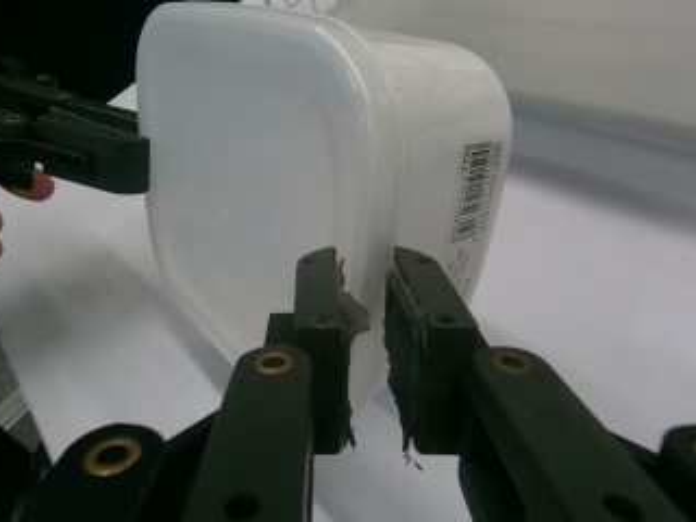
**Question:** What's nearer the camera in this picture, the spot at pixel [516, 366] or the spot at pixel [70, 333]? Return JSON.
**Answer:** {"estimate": "spot at pixel [516, 366]"}

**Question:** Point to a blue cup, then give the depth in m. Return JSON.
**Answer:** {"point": null, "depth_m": null}

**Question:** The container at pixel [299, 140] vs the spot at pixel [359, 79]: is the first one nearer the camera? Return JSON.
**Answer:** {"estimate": false}

